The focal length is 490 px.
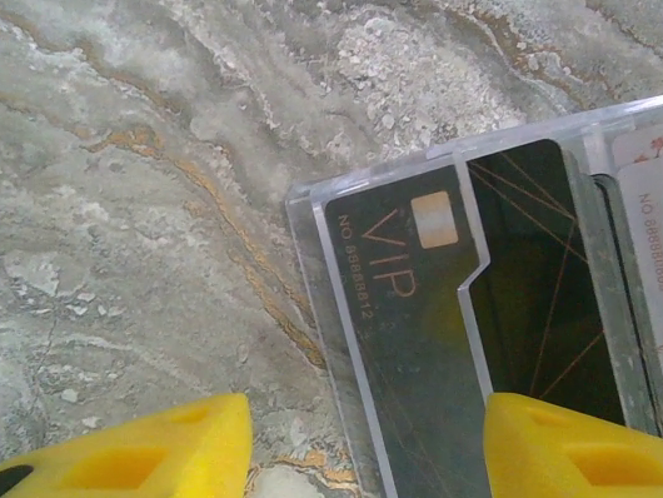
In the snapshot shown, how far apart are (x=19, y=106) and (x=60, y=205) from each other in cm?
2.1

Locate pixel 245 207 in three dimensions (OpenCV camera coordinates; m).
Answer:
(-0.020, -0.010, 0.119)

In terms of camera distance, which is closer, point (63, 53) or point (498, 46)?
point (63, 53)

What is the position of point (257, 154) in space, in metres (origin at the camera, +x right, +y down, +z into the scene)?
(-0.018, -0.023, 0.121)

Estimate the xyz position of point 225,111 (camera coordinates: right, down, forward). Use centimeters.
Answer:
(-2.5, -3.3, 11.9)

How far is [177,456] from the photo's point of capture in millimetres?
68

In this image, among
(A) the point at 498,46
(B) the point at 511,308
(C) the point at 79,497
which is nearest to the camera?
(C) the point at 79,497

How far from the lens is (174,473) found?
0.064m

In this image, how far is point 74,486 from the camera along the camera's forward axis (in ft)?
0.210

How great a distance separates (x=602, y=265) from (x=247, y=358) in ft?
0.258

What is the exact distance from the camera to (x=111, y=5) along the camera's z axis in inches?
4.30

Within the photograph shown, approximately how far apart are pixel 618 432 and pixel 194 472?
2.39 inches

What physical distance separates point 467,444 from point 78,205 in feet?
0.310

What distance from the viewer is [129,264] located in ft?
0.354

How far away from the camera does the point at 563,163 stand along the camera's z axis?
3.35 inches

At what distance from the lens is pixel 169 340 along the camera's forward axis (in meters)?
0.111

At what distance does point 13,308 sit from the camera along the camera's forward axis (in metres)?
0.099

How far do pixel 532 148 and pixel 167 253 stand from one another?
79 mm

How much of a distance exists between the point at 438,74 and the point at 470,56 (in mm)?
15

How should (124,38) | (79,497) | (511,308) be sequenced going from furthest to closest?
(124,38)
(511,308)
(79,497)

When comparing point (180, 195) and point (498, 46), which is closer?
point (180, 195)

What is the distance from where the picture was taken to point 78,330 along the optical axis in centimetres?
10.4

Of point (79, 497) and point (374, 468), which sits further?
point (374, 468)
